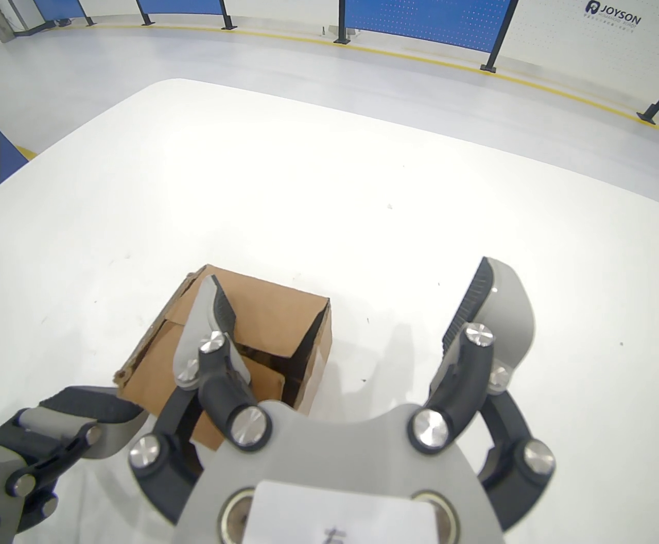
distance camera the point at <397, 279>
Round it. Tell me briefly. In camera coordinates, the point at <397, 279> has a depth of 9 inches.
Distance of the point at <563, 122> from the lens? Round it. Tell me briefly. The point at <563, 122> is at a depth of 72 inches.
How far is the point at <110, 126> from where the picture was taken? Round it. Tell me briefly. The point at <110, 126> has a depth from the camera of 15 inches.
